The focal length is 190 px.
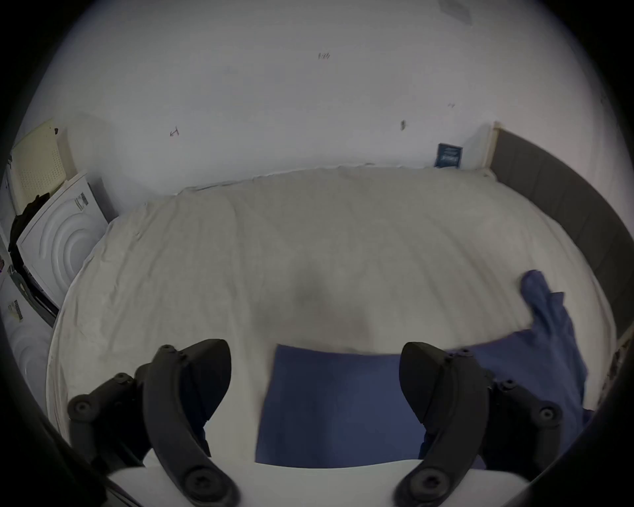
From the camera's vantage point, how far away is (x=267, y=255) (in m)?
0.306

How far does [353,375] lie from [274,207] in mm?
362

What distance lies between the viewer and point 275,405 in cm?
15.4

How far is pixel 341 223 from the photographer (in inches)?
14.08

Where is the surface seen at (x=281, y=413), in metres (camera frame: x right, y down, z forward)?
(-0.038, 0.168, 0.149)

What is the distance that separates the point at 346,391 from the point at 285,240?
0.834 feet

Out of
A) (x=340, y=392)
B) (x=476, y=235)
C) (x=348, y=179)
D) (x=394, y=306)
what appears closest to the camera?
(x=340, y=392)

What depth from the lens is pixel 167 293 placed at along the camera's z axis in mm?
254

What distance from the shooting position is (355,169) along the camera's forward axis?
54.3 cm

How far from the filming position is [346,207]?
39.3 cm

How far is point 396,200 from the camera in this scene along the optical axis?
411 mm

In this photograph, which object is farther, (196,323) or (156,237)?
(156,237)

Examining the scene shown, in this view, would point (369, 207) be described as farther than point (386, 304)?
Yes

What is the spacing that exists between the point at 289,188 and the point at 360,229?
23.4 cm

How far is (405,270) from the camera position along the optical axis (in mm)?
275

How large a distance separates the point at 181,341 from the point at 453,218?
0.576m

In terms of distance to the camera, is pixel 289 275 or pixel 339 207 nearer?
pixel 289 275

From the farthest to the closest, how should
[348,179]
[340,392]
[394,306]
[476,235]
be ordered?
[348,179], [476,235], [394,306], [340,392]

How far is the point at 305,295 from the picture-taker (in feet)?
0.831

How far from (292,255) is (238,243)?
112 millimetres

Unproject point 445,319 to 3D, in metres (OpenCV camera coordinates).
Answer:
(0.180, 0.091, 0.215)

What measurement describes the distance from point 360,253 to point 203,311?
26.0 centimetres

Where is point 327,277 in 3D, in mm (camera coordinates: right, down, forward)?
(15, 34, 272)
